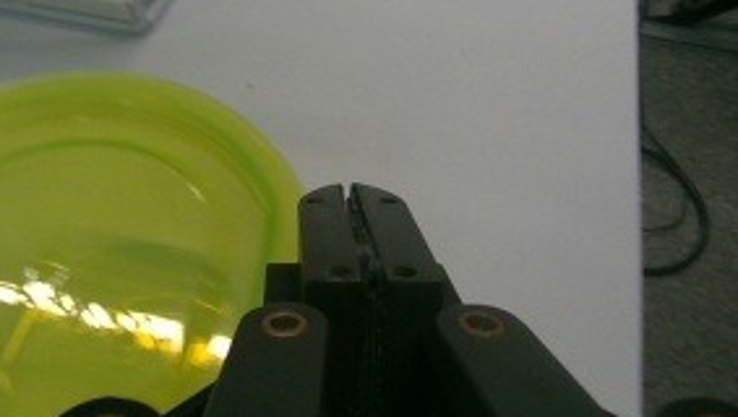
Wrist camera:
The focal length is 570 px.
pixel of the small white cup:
not in this picture
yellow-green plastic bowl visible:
1
